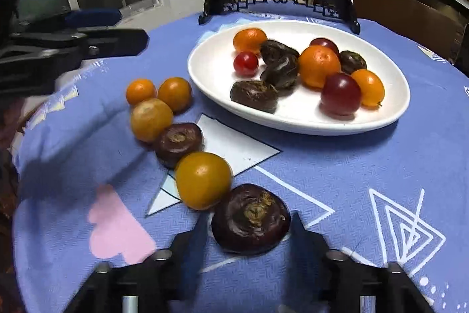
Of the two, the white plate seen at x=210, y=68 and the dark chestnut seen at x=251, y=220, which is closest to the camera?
dark chestnut
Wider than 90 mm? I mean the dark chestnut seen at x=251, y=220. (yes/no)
No
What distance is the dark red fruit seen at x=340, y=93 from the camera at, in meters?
0.151
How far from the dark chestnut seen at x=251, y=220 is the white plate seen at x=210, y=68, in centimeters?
18.8
